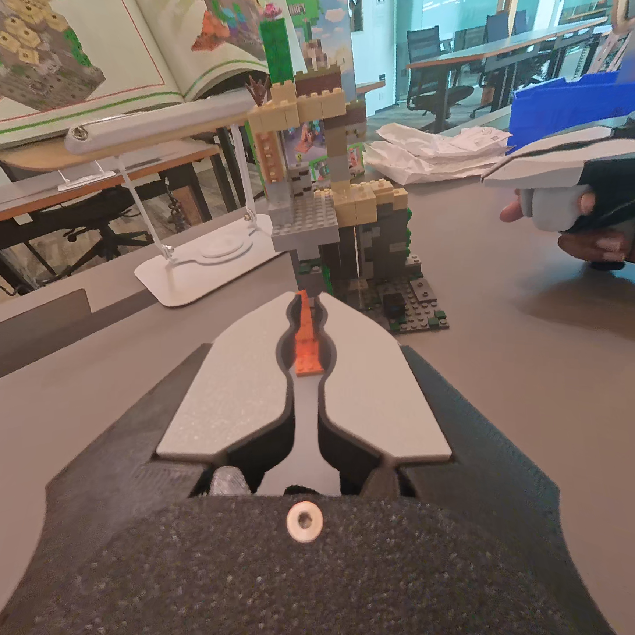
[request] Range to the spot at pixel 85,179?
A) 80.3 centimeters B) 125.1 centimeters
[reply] B) 125.1 centimeters
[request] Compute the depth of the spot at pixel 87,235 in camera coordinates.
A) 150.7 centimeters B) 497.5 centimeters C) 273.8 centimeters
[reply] C) 273.8 centimeters
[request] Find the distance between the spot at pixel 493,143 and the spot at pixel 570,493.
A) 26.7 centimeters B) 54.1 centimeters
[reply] B) 54.1 centimeters
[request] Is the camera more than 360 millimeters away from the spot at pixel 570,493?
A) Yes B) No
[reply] B) No
